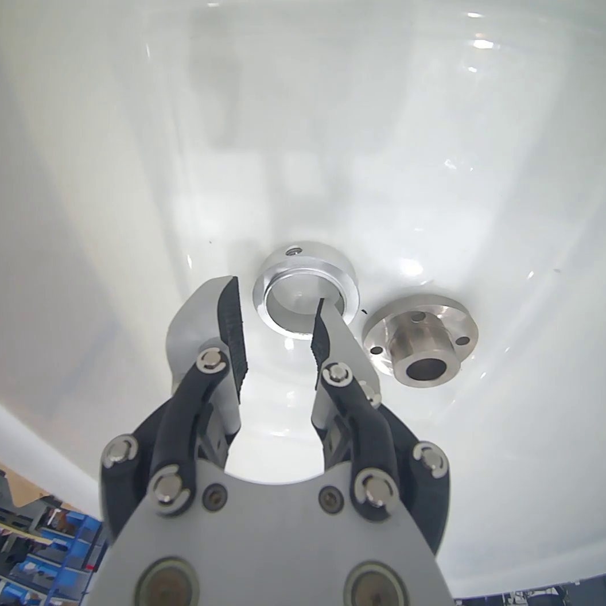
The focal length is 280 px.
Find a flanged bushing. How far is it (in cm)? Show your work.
Pixel: (418, 340)
Opposite edges: (378, 311), (461, 361)
Apparent size = √((461 - 378)² + (361 - 311)²) = 97 px
Physical size ≈ 4.4 cm
Distance from the camera = focal length × physical size / apparent size = 280 × 4.4 / 97 = 12.7 cm
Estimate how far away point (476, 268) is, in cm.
12.0
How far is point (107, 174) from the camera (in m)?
0.116
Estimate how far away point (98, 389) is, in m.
0.159
